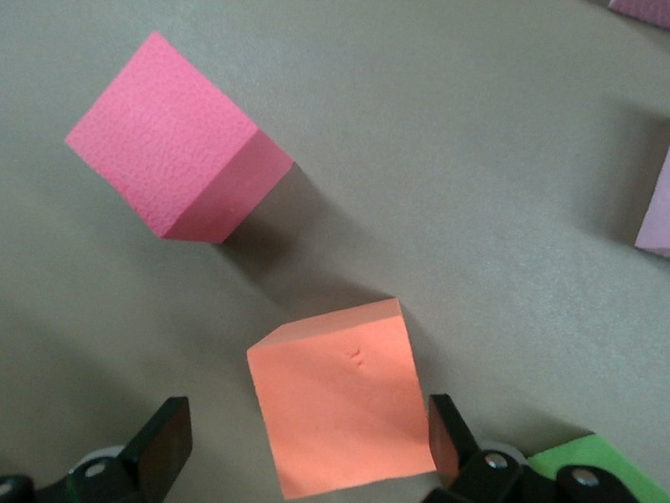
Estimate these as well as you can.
The estimated depth of the spot at (125, 330) from the camera is 22.4 cm.
Behind the spot at (155, 89), at a greater camera distance, sits the spot at (106, 272), by 6.5 cm.
From the lens, the spot at (317, 78) is about 21.1 cm away.
The front-to-back separation from the spot at (184, 133) back to the spot at (46, 262) is 7.0 cm.
The estimated distance from the spot at (106, 272) to the spot at (46, 262) is 3.7 cm.
In camera coordinates, the spot at (265, 272) has a depth of 21.5 cm.
